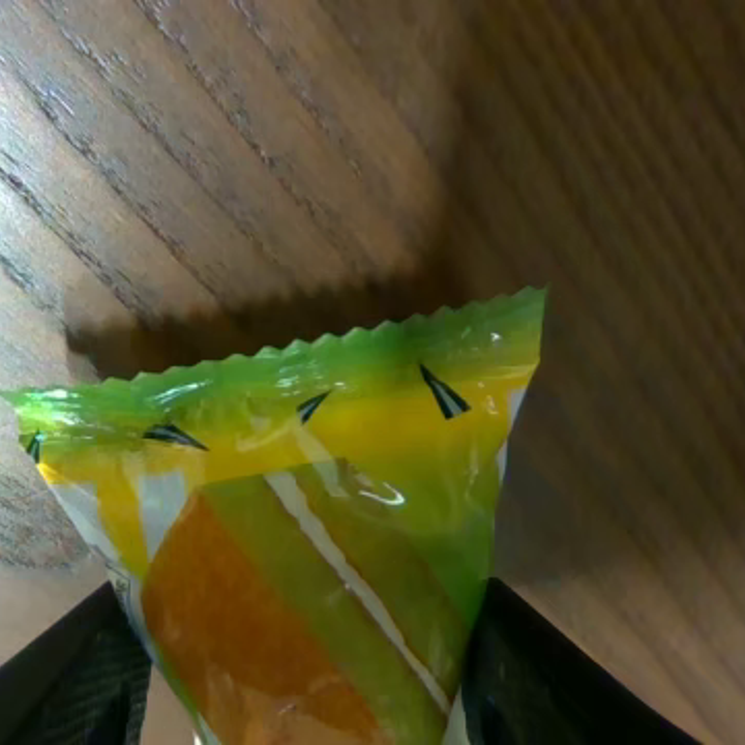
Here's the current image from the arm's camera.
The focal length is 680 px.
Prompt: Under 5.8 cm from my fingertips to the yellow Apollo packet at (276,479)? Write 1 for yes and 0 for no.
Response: 1

